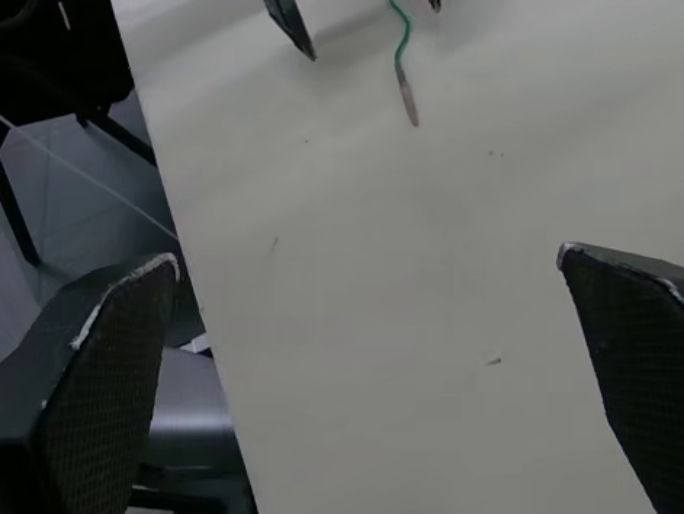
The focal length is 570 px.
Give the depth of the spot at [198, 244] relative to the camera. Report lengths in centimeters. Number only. 29.5
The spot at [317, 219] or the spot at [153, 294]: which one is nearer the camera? spot at [153, 294]
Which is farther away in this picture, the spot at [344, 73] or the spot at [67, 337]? spot at [344, 73]
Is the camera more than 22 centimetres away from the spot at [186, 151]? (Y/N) Y
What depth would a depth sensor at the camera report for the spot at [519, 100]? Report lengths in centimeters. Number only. 30.5
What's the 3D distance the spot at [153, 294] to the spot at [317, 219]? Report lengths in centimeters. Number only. 19.9
